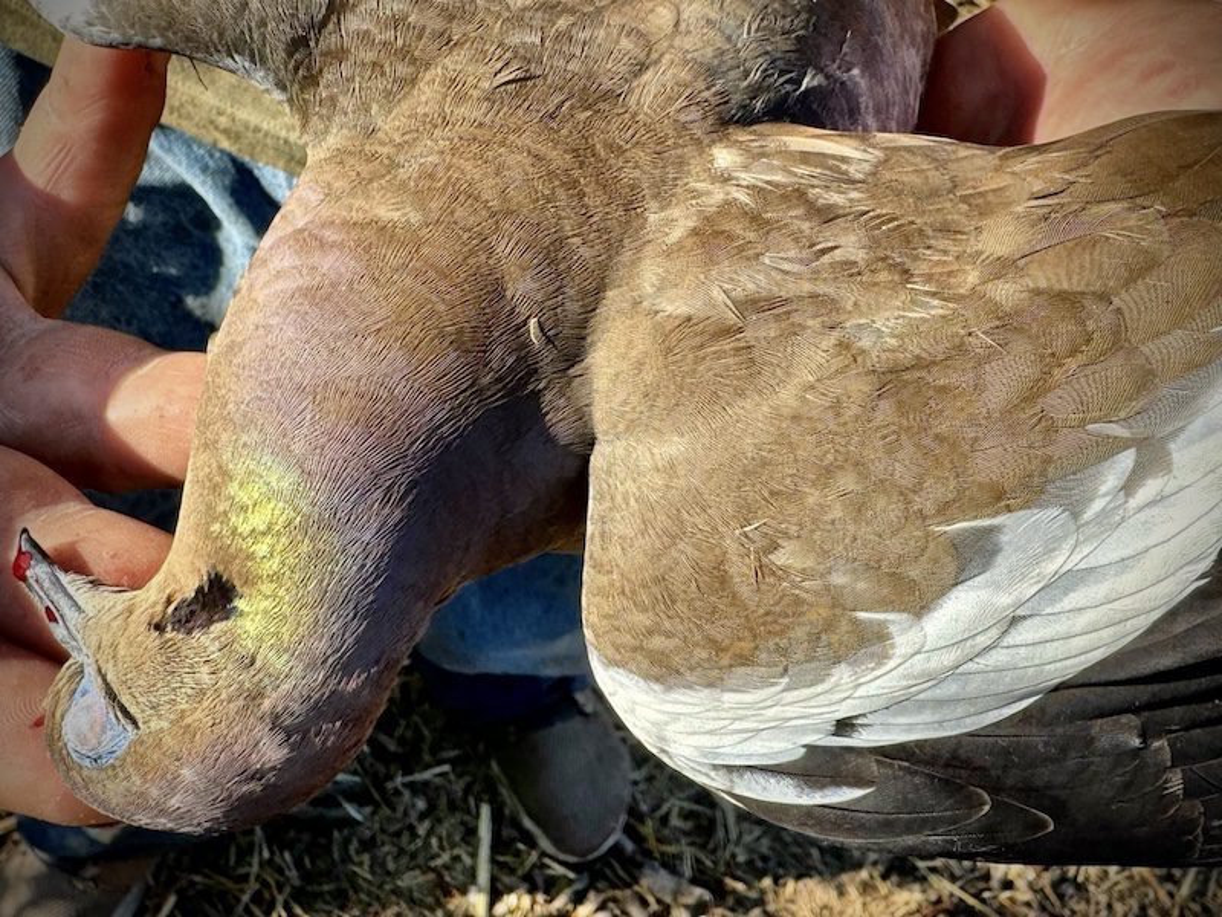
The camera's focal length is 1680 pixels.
Find the distance between the black shoe at <567, 778> and the camera.
Options: 344 cm | 201 cm | 117 cm

117 cm

Find the distance between the surface at <761, 179> and the camera.
Options: 72 cm | 141 cm

72 cm

Find the distance between the surface at <614, 613> and the camera.
Options: 124 cm | 72 cm

72 cm

Find the distance between the surface at <646, 213> and the camera.
Options: 336 cm | 156 cm | 72 cm | 33 cm

72 cm

Find the distance between the surface at <796, 541> and the camera.
Options: 69 cm | 116 cm

69 cm

